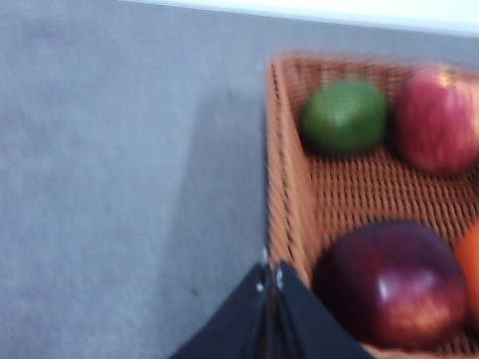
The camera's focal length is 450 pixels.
Query: I'm curious how wide the green fruit near [343, 117] is.
Result: 6.8 centimeters
Query: Tell me the distance between the camera and the green fruit near [343, 117].
Result: 33.1 centimeters
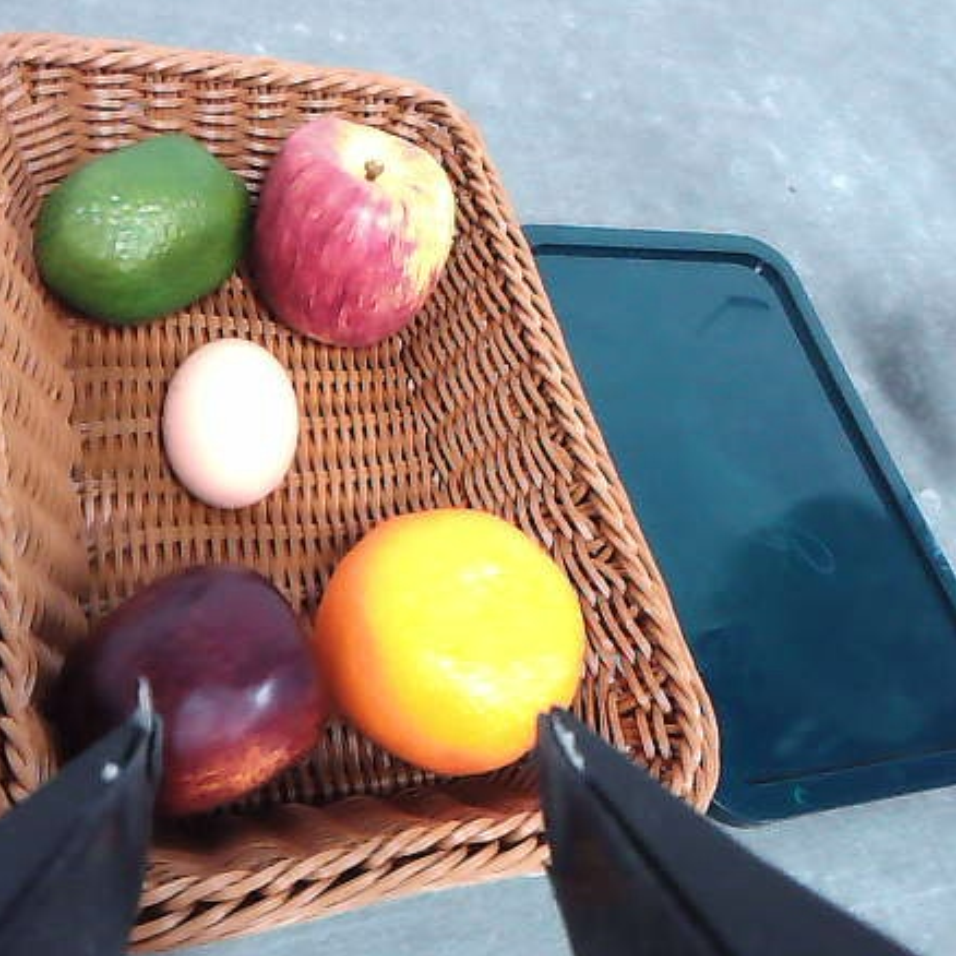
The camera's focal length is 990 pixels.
Query: I'm curious how wide the egg near [230, 422] is.
Result: 4.3 centimeters
Query: Tell me the distance between the camera and the green fruit near [142, 230].
Result: 32.2 centimeters
